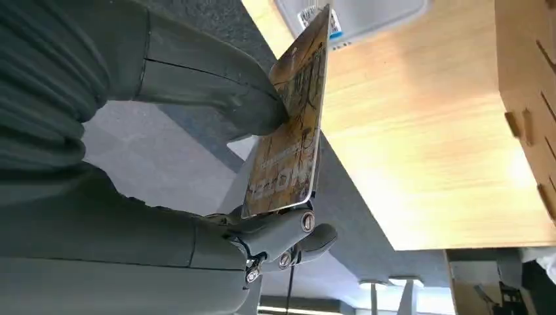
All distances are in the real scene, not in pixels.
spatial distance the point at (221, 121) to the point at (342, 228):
57.0 inches.
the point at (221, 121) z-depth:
57.0 inches.
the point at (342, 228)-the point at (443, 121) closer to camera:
The point at (443, 121).
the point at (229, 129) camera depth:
58.7 inches.
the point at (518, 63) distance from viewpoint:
6.0 inches.
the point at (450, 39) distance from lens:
7.9 inches.
